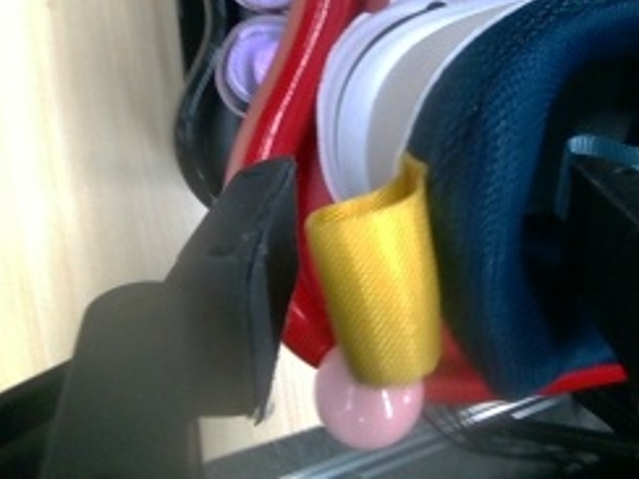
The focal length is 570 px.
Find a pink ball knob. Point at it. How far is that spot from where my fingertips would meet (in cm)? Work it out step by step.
Where the fingertips would meet: pixel (426, 197), depth ≈ 11.2 cm
Pink ball knob: pixel (367, 414), depth ≈ 15.0 cm
Ahead = object depth − fingertip depth = 15.0 − 11.2 = 3.8 cm
Right of the fingertips ≈ -1.2 cm
Down from the fingertips ≈ 6.0 cm
Total distance = √(ahead² + right² + down²) = √(3.8² + (-1.2)² + 6.0²) = 7.2 cm
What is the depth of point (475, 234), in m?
0.088
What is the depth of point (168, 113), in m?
0.446
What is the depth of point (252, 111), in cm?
17.1
